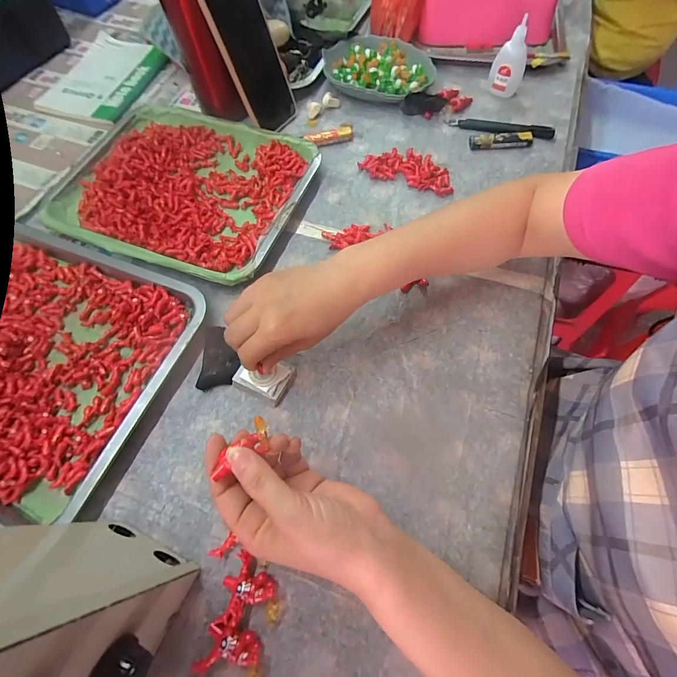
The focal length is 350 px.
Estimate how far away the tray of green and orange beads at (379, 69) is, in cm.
52.6
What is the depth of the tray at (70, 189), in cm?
44.7
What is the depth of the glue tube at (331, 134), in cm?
48.8
